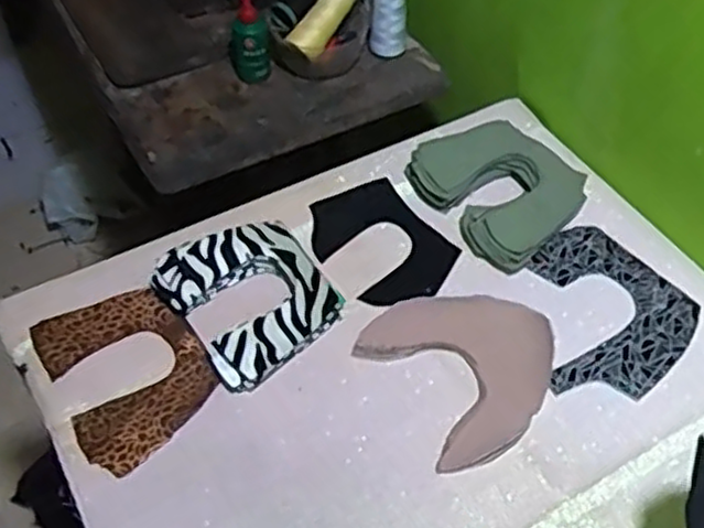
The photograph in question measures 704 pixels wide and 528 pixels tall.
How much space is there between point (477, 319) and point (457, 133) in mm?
224

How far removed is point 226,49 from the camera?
980 mm

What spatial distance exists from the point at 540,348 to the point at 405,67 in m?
0.44

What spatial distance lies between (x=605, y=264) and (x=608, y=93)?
0.18 m

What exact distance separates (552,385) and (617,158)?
0.28m

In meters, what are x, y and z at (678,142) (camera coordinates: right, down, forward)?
(0.312, -0.116, 0.741)

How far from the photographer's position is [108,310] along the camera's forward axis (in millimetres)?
737

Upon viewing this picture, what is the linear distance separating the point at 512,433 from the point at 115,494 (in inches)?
12.83

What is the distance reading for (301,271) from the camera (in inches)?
29.70

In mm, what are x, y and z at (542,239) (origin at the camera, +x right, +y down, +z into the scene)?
(191, -24, 783)

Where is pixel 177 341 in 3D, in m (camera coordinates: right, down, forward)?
(-0.155, 0.069, 0.714)

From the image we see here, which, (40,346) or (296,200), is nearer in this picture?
(40,346)

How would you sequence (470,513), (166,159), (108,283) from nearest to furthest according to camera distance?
(470,513) → (108,283) → (166,159)

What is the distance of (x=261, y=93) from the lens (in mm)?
962

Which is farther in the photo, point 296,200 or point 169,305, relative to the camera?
point 296,200

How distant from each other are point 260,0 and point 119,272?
44.9 cm

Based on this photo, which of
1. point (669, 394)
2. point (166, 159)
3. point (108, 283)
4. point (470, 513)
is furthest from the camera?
point (166, 159)

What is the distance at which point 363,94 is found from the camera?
0.94 m

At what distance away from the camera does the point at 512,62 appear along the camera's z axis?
0.91 meters

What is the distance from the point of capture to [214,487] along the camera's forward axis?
2.109 ft

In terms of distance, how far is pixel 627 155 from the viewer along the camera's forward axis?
81.4 cm

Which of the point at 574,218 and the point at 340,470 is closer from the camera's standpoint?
the point at 340,470

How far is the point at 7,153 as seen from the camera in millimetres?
1926
